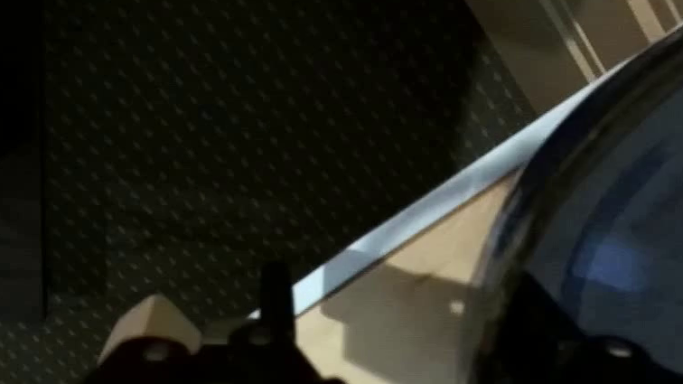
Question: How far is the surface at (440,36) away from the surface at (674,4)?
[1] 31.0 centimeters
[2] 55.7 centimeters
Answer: [2]

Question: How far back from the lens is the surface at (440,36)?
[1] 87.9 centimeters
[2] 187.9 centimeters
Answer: [1]

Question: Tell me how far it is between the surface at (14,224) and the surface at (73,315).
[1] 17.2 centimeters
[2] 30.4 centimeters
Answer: [1]

